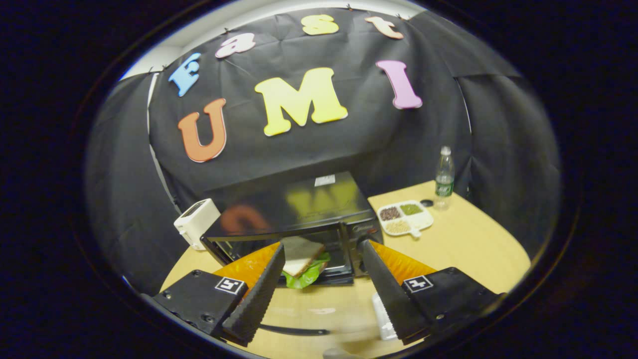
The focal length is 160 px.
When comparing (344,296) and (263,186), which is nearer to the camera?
(344,296)

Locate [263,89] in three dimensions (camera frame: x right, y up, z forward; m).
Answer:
(-0.233, 0.432, 0.513)

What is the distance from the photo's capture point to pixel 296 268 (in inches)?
10.99

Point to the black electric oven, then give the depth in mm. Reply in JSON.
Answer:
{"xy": [299, 204], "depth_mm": 312}

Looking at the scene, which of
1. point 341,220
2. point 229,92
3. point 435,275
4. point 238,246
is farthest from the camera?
point 229,92

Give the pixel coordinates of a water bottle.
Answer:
(443,178)

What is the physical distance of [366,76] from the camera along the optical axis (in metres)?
0.497

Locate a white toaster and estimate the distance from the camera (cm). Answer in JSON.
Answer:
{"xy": [195, 222], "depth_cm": 44.2}

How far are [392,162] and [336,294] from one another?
573mm

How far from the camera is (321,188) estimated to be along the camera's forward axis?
0.365m

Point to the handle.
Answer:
[293,330]

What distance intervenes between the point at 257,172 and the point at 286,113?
0.287 meters

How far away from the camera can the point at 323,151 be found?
1.969 ft

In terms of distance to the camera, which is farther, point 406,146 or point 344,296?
point 406,146

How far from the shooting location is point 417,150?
0.593 meters

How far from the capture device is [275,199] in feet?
1.198

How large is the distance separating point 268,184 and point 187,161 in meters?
0.441

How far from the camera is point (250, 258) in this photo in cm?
11.0

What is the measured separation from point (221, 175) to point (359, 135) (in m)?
0.605

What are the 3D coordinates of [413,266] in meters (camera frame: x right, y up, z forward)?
(0.068, -0.069, 0.087)

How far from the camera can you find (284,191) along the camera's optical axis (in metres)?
0.404
